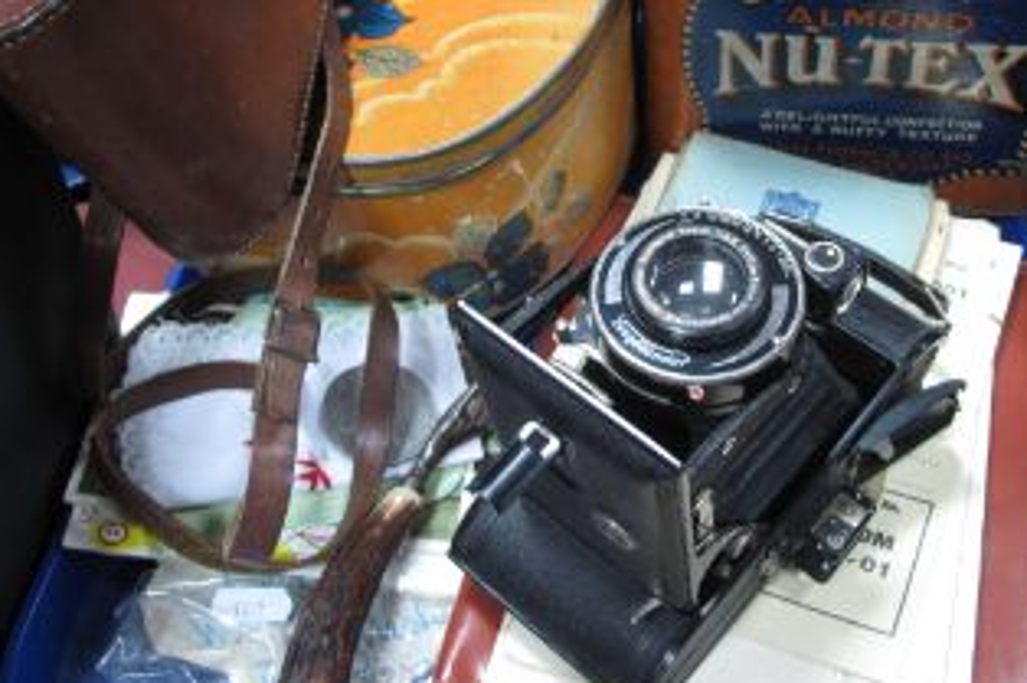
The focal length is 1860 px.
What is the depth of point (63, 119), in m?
0.56
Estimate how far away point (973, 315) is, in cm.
69.1
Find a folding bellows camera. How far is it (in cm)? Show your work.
Position in the image: (695, 433)
Endpoints: (511, 609), (878, 256)
Apparent span = sqrt((878 - 511)^2 + (609 - 256)^2) = 509 px
Physical span: about 15.6 cm
Depth = focal length * physical span / apparent span = 1860 * 15.6 / 509 = 57.0 cm
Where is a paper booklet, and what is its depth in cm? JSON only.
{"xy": [868, 616], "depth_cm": 61.8}
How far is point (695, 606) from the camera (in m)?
0.59
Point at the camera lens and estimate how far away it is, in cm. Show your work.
Position in the image: (698, 299)
Endpoints: (593, 305), (802, 292)
Apparent span = sqrt((802 - 593)^2 + (305 - 292)^2) = 209 px
Physical span: about 6.1 cm
Depth = focal length * physical span / apparent span = 1860 * 6.1 / 209 = 54.3 cm
